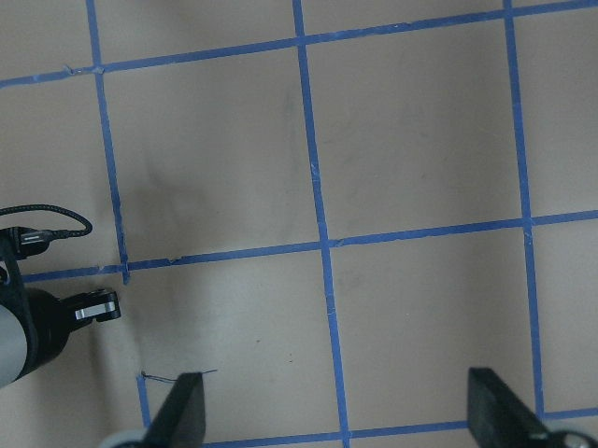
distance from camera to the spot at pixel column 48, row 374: 55 centimetres
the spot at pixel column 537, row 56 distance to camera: 49 centimetres
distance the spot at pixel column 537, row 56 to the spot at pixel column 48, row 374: 71 centimetres
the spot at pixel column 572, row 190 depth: 50 centimetres
